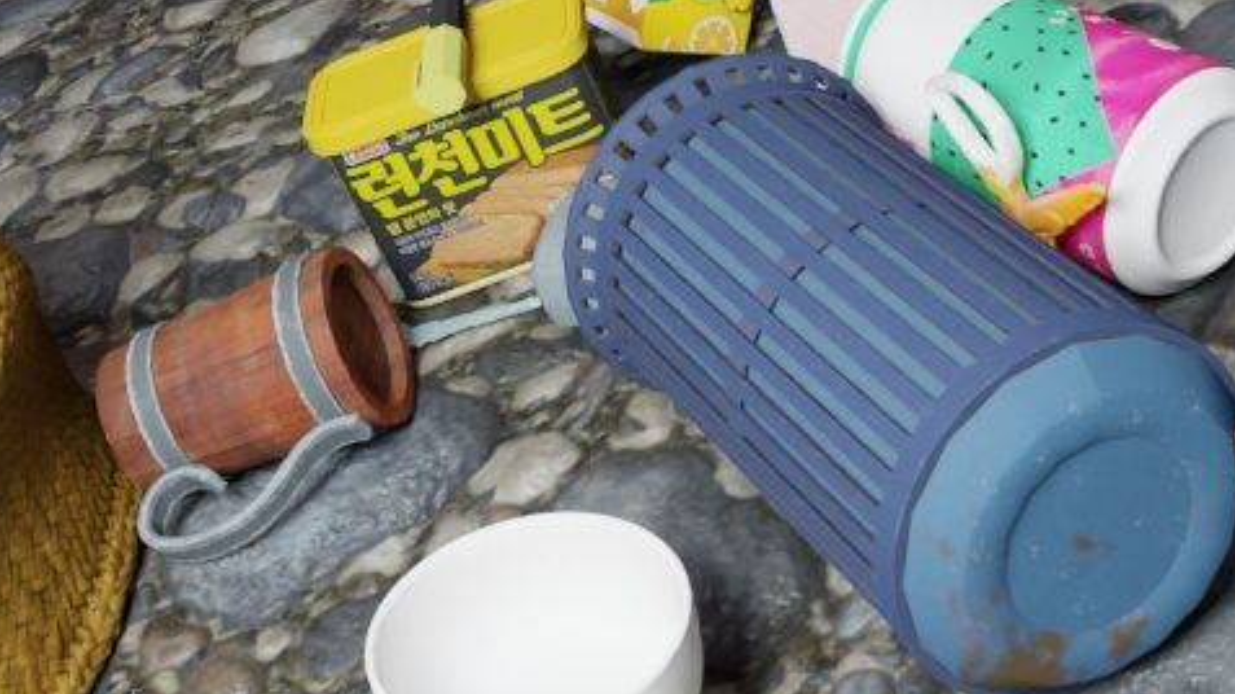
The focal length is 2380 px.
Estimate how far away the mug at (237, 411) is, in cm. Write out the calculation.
Edge pixels: (123, 470), (407, 337)
Real size ~ 13.1 cm
Size in pixels = sqrt((407 - 123)**2 + (470 - 337)**2) = 314 px
Distance = focal length * real size / size in pixels = 2380 * 13.1 / 314 = 99.3 cm
